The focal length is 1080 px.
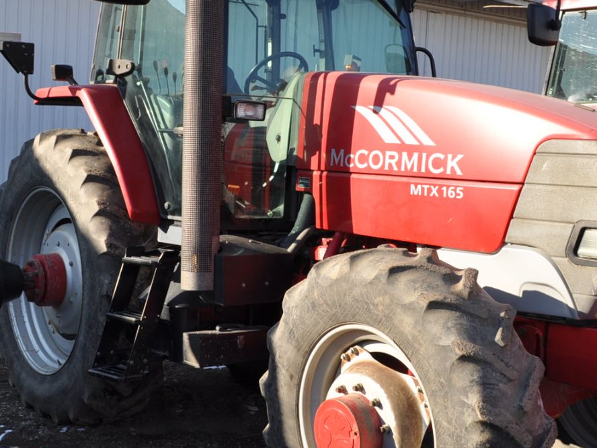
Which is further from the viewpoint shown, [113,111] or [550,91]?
[550,91]

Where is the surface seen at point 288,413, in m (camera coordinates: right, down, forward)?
(-0.04, 0.68, 3.85)

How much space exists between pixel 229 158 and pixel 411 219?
979 millimetres

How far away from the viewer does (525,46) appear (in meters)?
15.5

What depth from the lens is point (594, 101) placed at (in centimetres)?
782

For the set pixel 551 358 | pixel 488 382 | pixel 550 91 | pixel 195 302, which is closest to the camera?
pixel 488 382

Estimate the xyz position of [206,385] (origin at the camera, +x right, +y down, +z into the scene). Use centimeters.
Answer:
(-53, 93, 620)

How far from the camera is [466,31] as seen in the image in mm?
14398

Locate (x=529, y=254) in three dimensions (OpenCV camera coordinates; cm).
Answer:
(79, 10, 365)

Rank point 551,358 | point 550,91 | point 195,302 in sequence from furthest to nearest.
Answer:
point 550,91 → point 195,302 → point 551,358

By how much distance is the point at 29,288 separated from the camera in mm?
5419

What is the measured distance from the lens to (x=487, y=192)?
3.72 metres

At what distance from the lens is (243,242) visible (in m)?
4.54

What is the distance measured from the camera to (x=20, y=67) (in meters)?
5.48

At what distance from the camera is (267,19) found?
4636 millimetres

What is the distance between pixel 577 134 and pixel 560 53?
475 cm

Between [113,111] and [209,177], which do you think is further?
[113,111]

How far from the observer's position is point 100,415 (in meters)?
5.09

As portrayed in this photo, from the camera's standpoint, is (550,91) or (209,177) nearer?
(209,177)

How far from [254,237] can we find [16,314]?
5.86ft

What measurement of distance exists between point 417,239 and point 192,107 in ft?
3.31

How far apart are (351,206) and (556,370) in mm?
1005

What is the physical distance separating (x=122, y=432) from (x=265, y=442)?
4.50 feet
